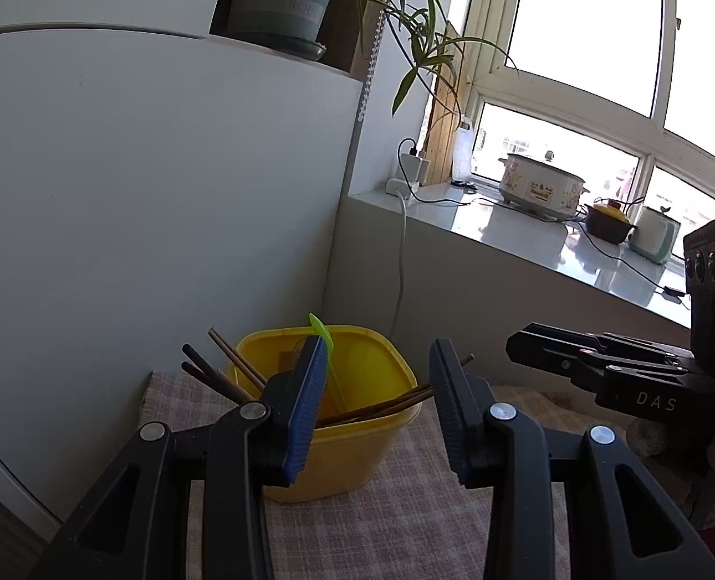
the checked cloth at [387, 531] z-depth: 10.5 inches.
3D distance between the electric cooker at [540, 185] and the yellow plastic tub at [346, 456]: 34.0 inches.
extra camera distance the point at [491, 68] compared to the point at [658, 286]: 17.4 inches.
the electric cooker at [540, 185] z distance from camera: 31.8 inches.
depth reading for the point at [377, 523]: 10.8 inches.
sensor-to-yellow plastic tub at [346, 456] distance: 9.5 inches.
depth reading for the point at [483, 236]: 20.9 inches.
